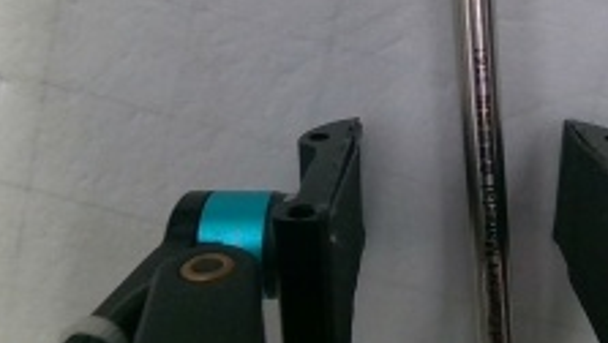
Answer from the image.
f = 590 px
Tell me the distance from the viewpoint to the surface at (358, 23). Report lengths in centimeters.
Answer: 10.1 centimeters, roughly.
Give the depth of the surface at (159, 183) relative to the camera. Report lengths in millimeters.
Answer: Depth: 114 millimeters.
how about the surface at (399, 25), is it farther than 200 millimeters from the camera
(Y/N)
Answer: N
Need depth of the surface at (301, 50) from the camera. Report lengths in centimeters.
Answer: That's 10.4 centimeters.
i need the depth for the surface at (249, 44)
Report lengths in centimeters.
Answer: Approximately 10.6 centimeters.
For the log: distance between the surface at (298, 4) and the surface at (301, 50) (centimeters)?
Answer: Just about 0.8 centimeters.
